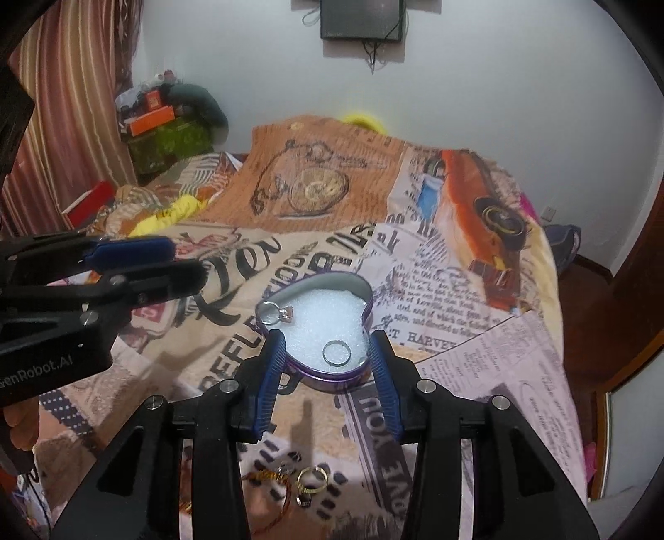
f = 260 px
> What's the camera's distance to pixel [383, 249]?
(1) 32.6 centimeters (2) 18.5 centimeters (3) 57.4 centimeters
(1)
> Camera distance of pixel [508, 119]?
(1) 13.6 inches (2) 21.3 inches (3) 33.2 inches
(3)
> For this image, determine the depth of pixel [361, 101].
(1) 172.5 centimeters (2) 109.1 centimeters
(2)
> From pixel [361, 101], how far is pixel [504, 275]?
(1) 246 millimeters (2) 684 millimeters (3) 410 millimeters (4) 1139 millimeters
(4)
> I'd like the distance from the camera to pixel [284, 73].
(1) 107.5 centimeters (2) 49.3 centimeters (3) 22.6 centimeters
(1)
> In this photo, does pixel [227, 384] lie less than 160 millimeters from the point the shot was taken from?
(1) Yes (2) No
(1)
